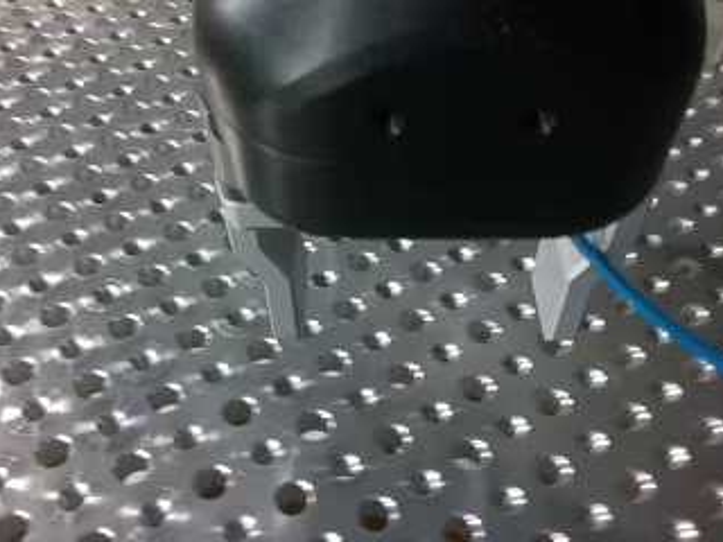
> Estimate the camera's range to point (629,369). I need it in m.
0.192 m
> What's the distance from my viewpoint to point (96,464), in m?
0.168 m
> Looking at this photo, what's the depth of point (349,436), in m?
0.175 m
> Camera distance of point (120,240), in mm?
219 mm
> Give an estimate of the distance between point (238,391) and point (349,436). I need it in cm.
3.3 cm
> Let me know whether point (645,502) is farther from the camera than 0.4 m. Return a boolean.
false
